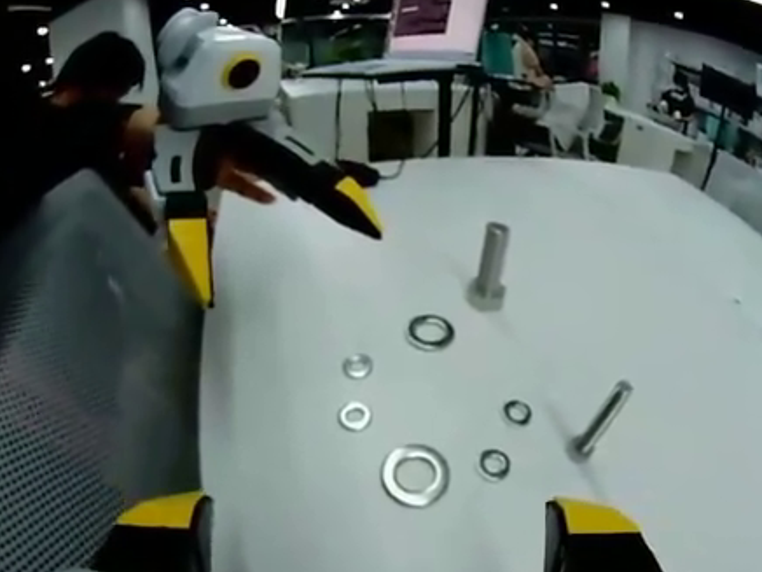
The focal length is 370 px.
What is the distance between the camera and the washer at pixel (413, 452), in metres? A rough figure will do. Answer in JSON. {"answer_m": 0.20}
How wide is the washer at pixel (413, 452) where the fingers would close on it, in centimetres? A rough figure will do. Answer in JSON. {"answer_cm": 4}
